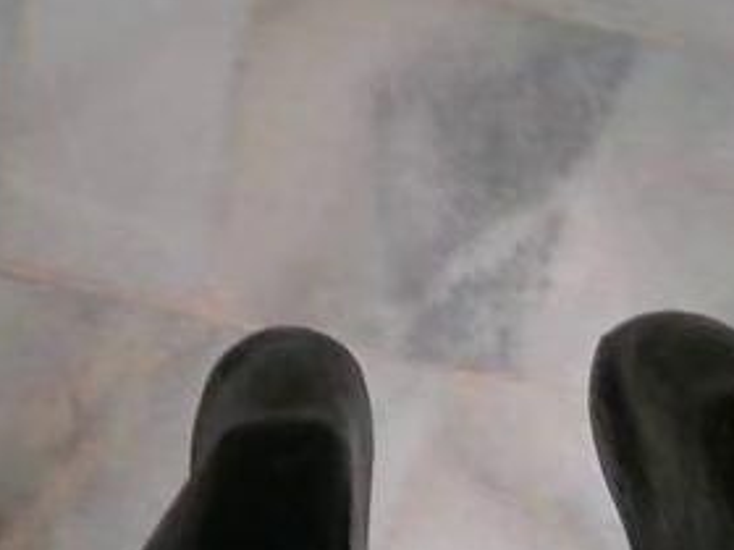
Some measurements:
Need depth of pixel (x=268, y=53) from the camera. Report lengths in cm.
71.1 cm
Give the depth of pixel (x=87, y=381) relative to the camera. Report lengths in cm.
66.5 cm
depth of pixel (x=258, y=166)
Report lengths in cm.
69.8 cm
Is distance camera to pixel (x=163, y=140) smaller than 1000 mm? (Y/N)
Y
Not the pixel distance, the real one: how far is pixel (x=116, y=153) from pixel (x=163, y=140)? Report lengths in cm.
3.2 cm
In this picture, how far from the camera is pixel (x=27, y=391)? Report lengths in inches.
26.0 in
